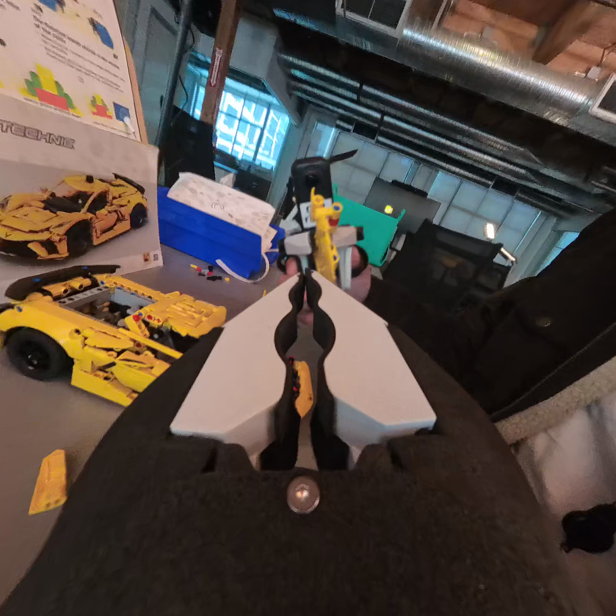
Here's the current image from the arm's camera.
the spot at pixel <68, 379> depth value:
9 in
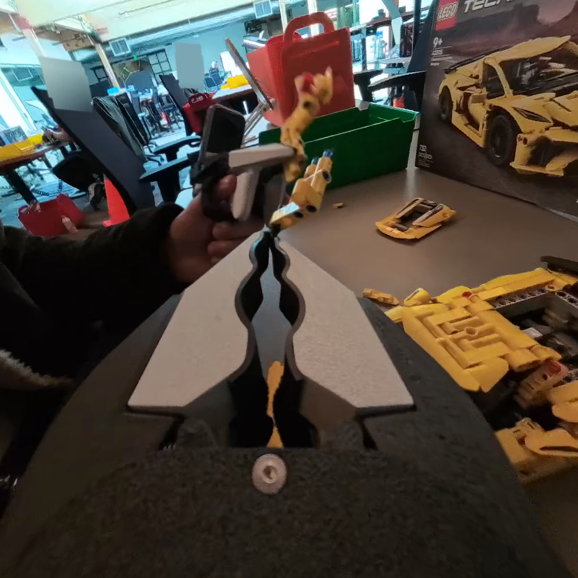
the spot at pixel <75, 291> depth value:
14 in
